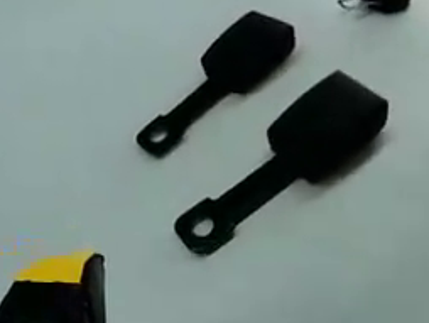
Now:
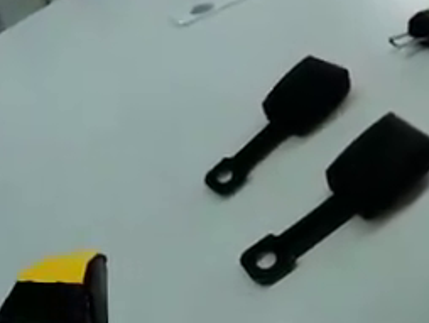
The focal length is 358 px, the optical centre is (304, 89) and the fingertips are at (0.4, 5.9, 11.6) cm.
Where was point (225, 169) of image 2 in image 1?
[159, 128]
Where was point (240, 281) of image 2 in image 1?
[174, 250]
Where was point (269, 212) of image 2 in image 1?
[205, 174]
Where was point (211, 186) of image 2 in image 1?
[144, 146]
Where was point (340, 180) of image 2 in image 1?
[282, 140]
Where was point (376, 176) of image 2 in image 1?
[321, 137]
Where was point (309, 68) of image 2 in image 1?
[252, 23]
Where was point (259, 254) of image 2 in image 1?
[194, 220]
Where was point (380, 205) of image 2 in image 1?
[326, 168]
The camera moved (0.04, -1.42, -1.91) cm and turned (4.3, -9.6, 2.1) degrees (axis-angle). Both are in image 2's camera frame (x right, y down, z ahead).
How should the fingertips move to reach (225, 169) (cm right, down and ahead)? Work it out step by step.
Match in image 1: (159, 128)
Lens distortion: too large to triangulate
Depth: about 28.3 cm
Right of the camera: about -6.4 cm
Down from the camera: about 6.6 cm
From the fingertips = (right, down, depth) - fingertips = (-6.4, 6.6, 28.3) - (0.4, 5.9, 11.6) = (-6.8, 0.7, 16.7) cm
Between the fingers? no
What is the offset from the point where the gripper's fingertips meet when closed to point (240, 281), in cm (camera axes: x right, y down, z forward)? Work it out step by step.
Match in image 1: (174, 250)
Lens distortion: too large to triangulate
Depth: about 21.2 cm
Right of the camera: about -4.2 cm
Down from the camera: about 12.8 cm
From the fingertips = (right, down, depth) - fingertips = (-4.2, 12.8, 21.2) - (0.4, 5.9, 11.6) = (-4.6, 6.9, 9.6) cm
Between the fingers? no
